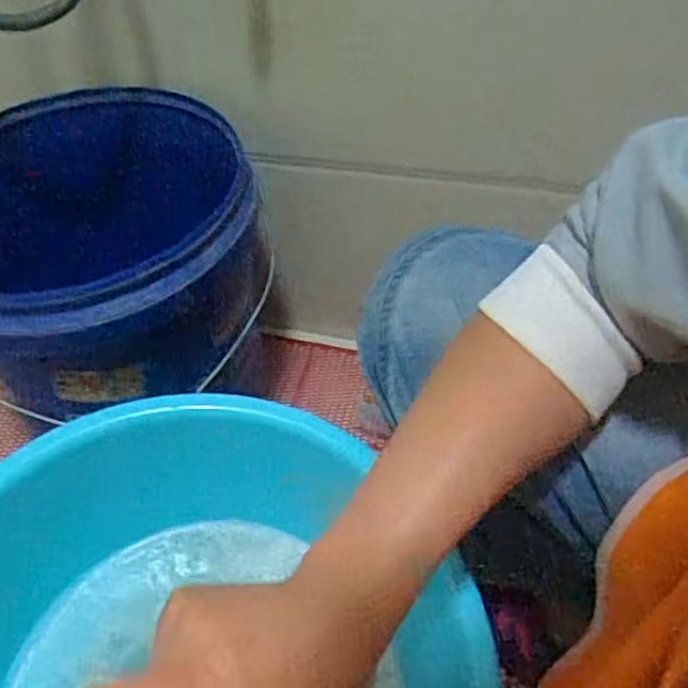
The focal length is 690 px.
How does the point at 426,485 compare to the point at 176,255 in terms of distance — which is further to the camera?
the point at 176,255

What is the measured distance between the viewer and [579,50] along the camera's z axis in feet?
1.970

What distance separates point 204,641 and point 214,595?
0.096 feet

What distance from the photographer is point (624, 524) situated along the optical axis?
384 millimetres

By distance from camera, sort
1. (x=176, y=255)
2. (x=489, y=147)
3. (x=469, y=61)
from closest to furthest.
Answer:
1. (x=176, y=255)
2. (x=469, y=61)
3. (x=489, y=147)

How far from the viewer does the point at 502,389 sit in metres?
0.329

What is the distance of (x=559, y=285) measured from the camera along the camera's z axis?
0.331 m

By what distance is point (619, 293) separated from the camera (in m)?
0.302

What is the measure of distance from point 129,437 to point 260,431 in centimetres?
9.3

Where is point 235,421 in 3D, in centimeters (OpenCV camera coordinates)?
(-7.9, 5.5, 50.4)

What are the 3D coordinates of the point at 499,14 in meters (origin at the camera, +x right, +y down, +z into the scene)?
(0.131, -0.278, 0.566)

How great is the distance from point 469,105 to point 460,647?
48.0cm

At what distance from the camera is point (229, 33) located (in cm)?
69.6

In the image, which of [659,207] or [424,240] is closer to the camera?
[659,207]

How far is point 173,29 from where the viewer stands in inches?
27.52

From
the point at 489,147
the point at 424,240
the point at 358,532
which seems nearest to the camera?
the point at 358,532

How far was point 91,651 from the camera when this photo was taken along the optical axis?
50.3 cm

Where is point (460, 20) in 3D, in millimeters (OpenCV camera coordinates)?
(103, -285, 592)

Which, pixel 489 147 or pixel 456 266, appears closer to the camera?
pixel 456 266

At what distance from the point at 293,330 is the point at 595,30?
53.6 cm

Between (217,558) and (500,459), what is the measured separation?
0.996 feet

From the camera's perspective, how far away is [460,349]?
35.2 cm

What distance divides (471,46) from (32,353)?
1.525 feet
